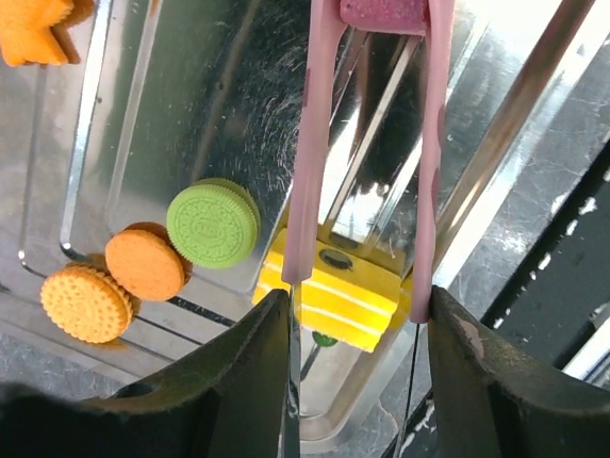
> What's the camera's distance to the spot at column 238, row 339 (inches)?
4.0
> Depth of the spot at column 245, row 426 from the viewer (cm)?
8.7
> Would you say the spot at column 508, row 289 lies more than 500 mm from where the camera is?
no
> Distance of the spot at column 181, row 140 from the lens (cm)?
23.0
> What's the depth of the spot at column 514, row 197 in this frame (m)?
0.204
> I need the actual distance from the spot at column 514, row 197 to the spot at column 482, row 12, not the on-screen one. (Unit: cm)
8.1
